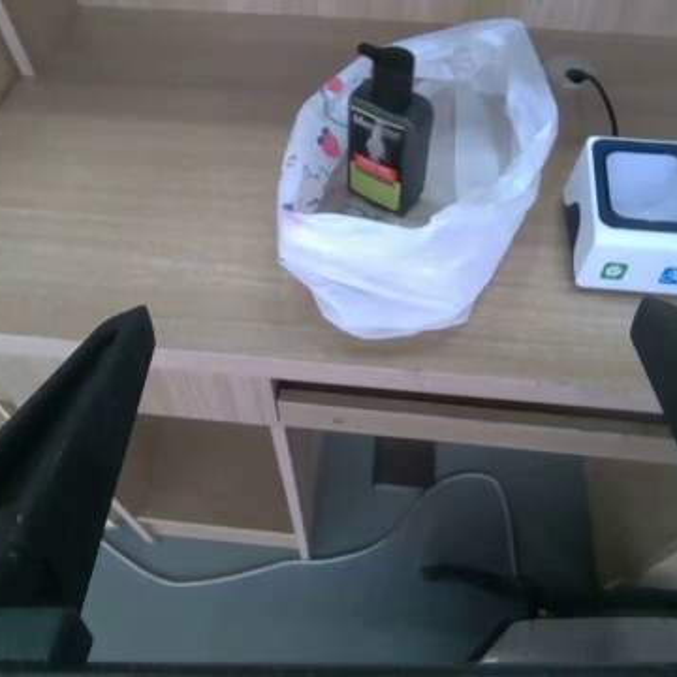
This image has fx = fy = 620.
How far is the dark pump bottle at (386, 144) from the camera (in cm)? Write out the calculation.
Physical size ≈ 12.9 cm
Edges: (379, 205), (399, 47)
Size in pixels = √((399 - 379)² + (205 - 47)²) = 159 px
Depth = focal length · physical size / size in pixels = 620 · 12.9 / 159 = 50.3 cm
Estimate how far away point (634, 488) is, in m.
0.934
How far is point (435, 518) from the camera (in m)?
1.096
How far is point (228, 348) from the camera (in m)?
0.457
